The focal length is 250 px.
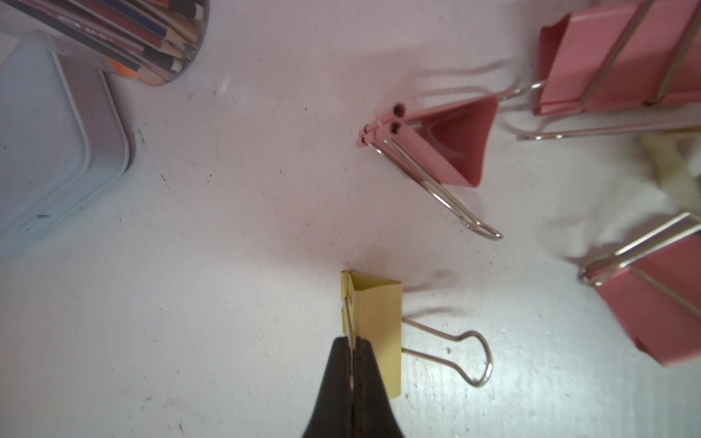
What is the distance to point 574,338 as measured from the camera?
0.107 m

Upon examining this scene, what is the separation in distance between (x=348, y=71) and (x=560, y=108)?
0.095 metres

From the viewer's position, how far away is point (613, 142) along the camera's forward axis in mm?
98

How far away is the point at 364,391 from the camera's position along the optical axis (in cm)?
6.7

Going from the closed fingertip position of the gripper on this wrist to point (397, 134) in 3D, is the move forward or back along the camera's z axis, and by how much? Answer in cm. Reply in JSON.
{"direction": "back", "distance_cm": 2.4}

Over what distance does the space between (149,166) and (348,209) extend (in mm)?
149

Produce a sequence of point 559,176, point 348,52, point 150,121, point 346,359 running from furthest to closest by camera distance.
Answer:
point 150,121, point 348,52, point 559,176, point 346,359

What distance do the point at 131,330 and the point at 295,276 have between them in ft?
0.515

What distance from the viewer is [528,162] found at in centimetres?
10.6

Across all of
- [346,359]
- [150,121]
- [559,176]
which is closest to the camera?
[346,359]

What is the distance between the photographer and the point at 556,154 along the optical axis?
10.3 cm

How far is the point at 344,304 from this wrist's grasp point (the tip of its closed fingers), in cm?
3.7

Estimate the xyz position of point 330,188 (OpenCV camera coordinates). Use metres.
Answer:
(-0.012, -0.014, 0.135)

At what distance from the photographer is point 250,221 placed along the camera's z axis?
0.152m

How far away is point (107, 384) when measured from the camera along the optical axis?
207mm

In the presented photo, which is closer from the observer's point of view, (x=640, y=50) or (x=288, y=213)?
(x=640, y=50)

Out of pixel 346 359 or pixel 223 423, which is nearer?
pixel 346 359

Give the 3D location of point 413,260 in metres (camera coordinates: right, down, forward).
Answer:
(0.032, 0.022, 0.125)

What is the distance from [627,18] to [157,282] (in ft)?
0.896

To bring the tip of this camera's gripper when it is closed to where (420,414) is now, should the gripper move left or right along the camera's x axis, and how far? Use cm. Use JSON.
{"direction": "right", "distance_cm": 3.7}

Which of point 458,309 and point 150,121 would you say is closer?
point 458,309

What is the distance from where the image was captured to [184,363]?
17.8 cm

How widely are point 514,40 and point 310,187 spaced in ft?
0.370

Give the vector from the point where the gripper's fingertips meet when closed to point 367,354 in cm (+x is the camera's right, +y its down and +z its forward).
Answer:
(0.5, -0.6, -1.2)

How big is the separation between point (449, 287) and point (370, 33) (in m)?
0.125

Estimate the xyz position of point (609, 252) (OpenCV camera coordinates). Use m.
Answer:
(0.106, 0.014, 0.100)

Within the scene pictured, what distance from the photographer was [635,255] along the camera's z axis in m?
0.095
